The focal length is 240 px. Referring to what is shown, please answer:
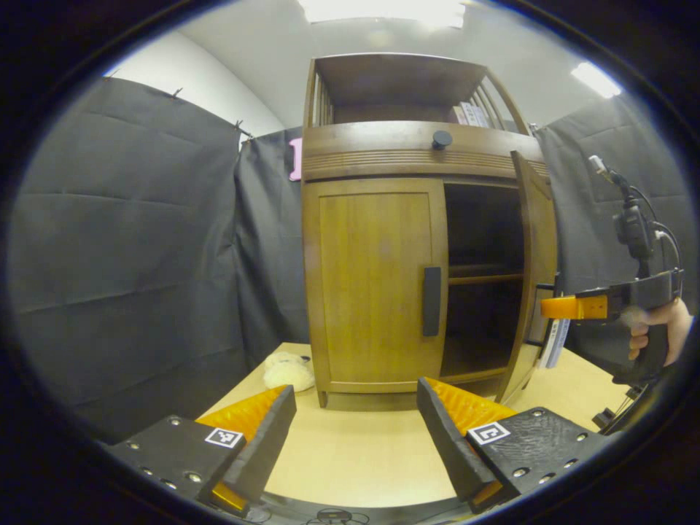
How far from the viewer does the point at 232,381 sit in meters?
1.05

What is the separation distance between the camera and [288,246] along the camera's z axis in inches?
51.45

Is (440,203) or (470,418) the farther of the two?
(440,203)

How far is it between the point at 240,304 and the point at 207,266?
1.075ft

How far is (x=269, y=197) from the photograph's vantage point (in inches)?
53.55

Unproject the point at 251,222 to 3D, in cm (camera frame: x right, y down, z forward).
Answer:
(-60.6, -28.7, 133.6)

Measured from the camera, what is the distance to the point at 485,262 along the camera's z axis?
2.652ft

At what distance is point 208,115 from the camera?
3.594 feet

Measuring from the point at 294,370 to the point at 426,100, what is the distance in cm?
132.9

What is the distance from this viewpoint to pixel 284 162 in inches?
54.99

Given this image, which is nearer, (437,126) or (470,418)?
(470,418)

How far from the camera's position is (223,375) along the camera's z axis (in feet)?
3.36

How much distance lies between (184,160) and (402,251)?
52.43 inches

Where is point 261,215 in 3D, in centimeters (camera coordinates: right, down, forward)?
(-54.6, -33.2, 134.2)

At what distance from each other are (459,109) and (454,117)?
0.165 feet

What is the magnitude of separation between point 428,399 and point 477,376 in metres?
0.56

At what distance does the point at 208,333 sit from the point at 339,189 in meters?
1.09

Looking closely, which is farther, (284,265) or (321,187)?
(284,265)

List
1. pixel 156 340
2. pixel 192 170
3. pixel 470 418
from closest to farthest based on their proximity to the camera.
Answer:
pixel 470 418
pixel 156 340
pixel 192 170

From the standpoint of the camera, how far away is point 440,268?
47.4 cm

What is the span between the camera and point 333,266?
51.5cm

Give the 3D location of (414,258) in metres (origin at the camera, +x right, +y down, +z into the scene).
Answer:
(0.141, -0.010, 0.495)

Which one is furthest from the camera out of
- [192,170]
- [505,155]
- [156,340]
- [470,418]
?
[192,170]
